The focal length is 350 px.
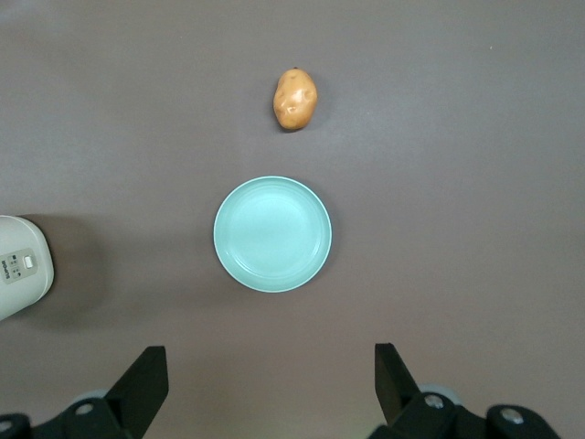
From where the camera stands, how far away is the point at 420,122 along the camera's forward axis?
59.0 cm

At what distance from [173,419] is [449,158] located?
69.7 cm

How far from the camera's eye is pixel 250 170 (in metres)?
0.601

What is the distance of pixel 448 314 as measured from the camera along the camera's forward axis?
2.094ft

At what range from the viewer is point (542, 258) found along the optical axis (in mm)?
624

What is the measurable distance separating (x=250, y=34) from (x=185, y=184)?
0.887 feet

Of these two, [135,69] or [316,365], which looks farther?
[316,365]

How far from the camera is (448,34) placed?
57.1 cm

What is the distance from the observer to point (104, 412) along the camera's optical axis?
9.5cm

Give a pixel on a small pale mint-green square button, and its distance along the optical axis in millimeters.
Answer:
(28, 264), 550 millimeters

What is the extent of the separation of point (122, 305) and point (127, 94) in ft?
1.209

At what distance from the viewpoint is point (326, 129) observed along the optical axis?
0.592 metres

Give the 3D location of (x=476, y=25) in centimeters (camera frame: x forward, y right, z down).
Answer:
(56.9, 29.4, -31.8)

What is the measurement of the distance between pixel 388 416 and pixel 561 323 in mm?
702

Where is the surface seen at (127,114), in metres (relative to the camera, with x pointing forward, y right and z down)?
(0.588, -0.284, -0.177)

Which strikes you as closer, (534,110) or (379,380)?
(379,380)

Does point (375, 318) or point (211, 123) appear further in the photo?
point (375, 318)

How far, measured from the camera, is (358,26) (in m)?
0.569
